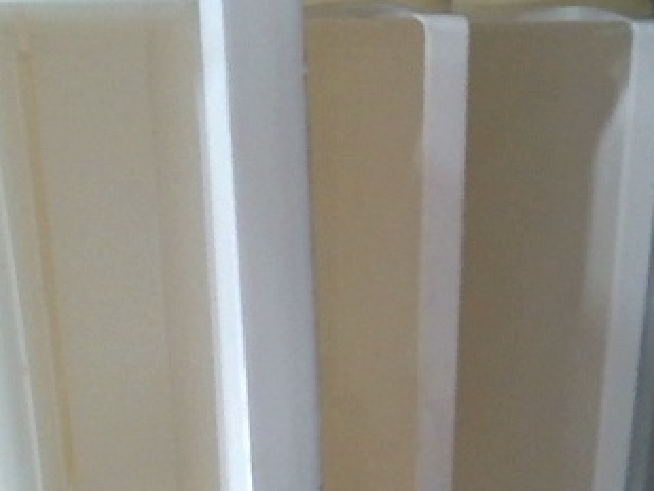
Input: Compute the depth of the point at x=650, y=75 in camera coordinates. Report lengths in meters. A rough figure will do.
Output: It's 0.24m away.
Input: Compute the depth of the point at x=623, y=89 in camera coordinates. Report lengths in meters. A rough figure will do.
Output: It's 0.25m away.
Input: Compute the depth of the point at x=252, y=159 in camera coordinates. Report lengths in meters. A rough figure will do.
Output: It's 0.13m away.
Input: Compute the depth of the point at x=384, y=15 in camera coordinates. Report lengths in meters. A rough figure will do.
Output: It's 0.22m away.
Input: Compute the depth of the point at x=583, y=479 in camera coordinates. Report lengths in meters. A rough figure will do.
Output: It's 0.28m away.
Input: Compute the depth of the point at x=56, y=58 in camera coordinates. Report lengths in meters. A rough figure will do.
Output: It's 0.35m away.
